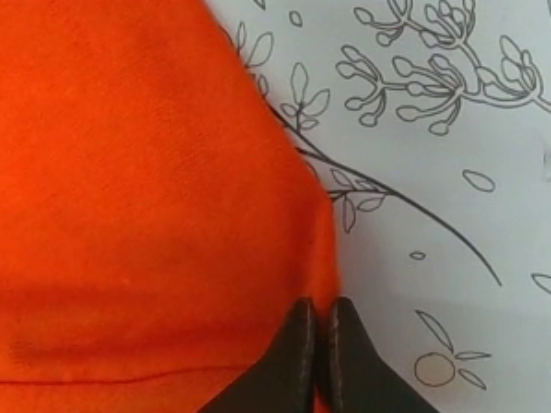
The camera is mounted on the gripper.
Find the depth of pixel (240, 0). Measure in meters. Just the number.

0.142

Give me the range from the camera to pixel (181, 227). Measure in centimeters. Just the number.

14.9

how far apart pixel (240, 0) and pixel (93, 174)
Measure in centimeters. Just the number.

4.5

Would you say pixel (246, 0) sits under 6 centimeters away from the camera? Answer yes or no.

No.

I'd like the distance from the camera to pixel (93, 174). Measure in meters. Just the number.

0.150

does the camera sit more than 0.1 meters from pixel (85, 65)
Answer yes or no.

Yes.

